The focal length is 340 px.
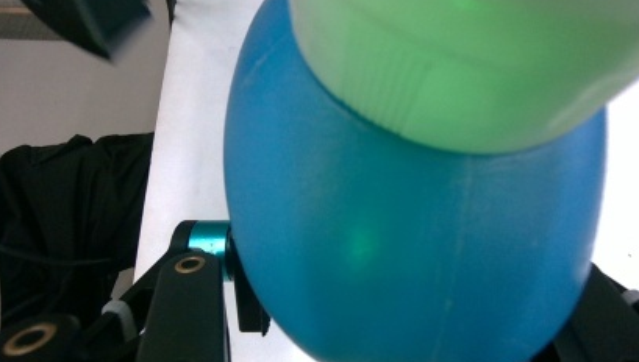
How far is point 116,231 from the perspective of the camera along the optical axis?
377mm

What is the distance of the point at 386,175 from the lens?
4.8 centimetres

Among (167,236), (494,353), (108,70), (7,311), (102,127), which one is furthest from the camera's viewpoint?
(108,70)

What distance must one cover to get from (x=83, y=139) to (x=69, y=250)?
0.132 metres

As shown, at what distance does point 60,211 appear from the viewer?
35.2 centimetres

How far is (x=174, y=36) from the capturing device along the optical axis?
333 mm

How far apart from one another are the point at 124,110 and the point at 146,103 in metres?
0.066

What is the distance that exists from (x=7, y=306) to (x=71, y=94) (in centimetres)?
95.2

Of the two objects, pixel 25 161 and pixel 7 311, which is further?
pixel 25 161

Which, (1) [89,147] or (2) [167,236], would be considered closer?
(2) [167,236]

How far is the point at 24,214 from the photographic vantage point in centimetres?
34.2

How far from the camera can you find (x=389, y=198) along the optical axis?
0.048m

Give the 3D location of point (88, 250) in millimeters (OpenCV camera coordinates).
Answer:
(-250, 75, 365)

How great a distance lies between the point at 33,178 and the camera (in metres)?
0.357

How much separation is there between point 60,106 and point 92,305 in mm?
923

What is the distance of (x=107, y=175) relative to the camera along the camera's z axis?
378mm

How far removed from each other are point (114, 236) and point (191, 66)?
21.0cm

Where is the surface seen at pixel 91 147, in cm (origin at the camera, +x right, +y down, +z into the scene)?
(-26.3, -3.9, 39.0)

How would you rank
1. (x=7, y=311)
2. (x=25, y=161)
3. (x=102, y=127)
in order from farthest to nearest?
1. (x=102, y=127)
2. (x=25, y=161)
3. (x=7, y=311)

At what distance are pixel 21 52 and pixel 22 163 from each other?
1.077 meters

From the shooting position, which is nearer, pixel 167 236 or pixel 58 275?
pixel 167 236

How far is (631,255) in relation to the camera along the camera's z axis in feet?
0.829

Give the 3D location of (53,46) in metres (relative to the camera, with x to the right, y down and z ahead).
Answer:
(-0.880, -0.449, 1.121)
